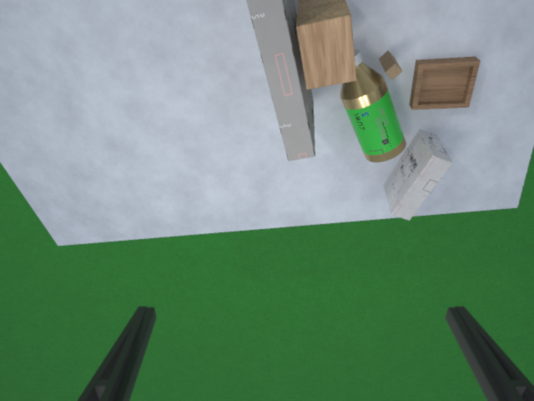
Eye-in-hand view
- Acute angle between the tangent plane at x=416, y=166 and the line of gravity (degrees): 0 deg
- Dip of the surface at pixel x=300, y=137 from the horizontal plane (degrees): 0 deg
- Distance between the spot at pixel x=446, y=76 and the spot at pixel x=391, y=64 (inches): 4 inches
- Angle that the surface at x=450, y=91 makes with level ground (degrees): 0 deg
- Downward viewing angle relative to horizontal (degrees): 52 deg
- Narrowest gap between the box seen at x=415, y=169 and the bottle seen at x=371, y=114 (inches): 1 inch
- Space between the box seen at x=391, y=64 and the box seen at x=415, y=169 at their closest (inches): 5 inches
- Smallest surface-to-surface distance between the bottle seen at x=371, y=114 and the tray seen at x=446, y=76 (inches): 1 inch
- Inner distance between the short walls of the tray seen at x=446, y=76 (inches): 3 inches
